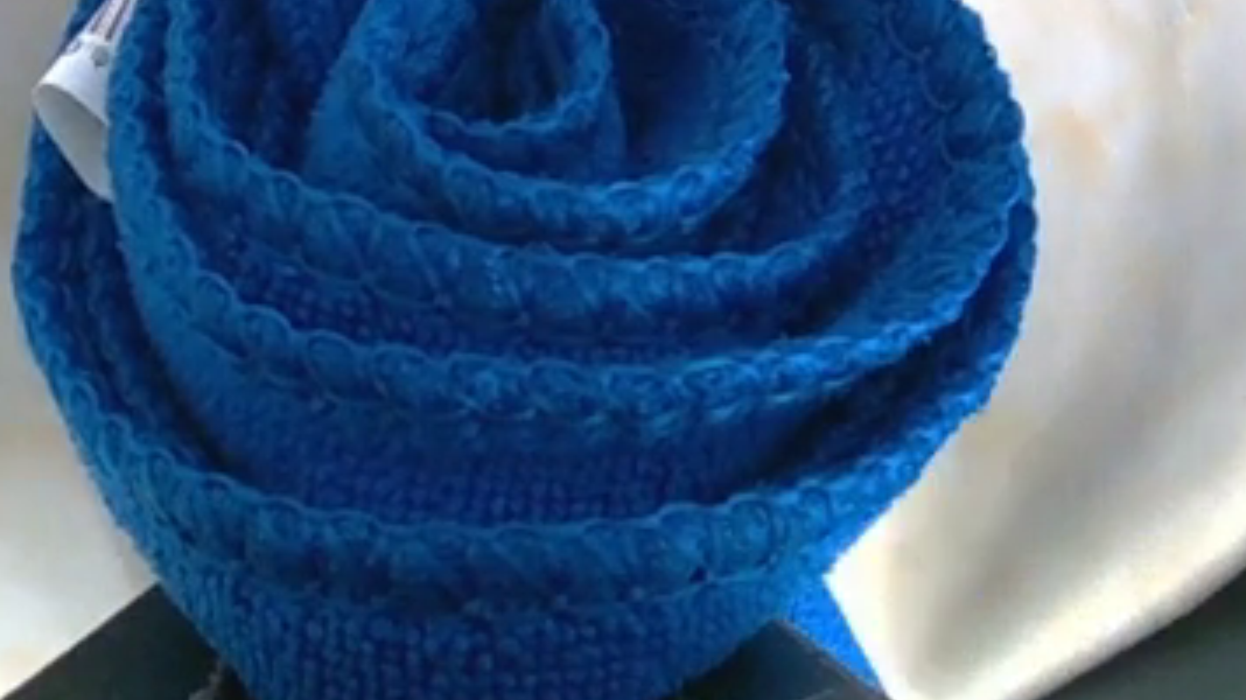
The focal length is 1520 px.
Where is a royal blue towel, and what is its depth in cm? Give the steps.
Position in the image: (526, 302)
Opposite edges: (109, 145), (823, 575)
Size in pixels = sqrt((823 - 109)**2 + (575 - 145)**2) = 833 px
True size ~ 4.8 cm
Depth = focal length * true size / size in pixels = 1520 * 4.8 / 833 = 8.8 cm
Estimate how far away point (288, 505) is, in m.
0.09
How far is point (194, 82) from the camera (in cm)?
9.0
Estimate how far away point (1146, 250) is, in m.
0.26
